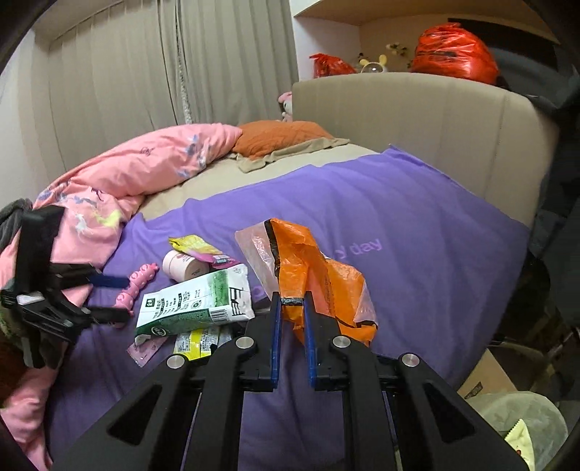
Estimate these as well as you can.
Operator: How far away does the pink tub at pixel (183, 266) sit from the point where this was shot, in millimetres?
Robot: 303 mm
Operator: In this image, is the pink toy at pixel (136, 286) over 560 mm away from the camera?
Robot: no
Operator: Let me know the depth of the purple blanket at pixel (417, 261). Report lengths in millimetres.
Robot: 298 mm
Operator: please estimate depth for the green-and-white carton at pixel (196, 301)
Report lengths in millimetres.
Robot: 230 mm
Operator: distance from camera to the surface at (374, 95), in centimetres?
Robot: 69.3 cm
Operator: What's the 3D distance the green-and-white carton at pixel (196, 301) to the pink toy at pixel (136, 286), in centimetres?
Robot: 17.6 cm
